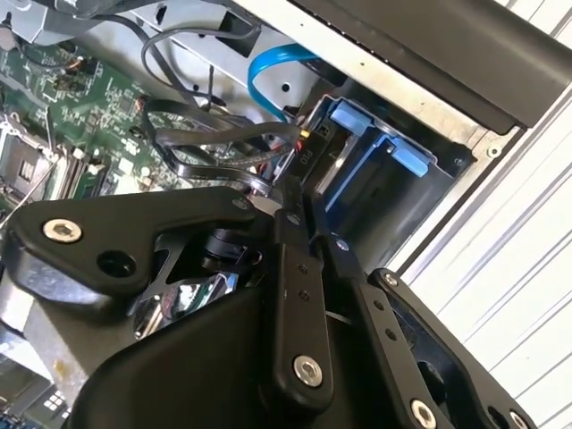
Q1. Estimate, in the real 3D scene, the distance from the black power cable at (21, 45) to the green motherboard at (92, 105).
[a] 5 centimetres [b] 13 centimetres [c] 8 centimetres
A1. c

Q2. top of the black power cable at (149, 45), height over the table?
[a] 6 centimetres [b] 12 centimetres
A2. b

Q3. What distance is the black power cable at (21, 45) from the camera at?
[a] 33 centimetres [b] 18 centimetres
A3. a

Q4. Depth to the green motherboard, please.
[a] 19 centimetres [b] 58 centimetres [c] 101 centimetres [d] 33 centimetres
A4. d

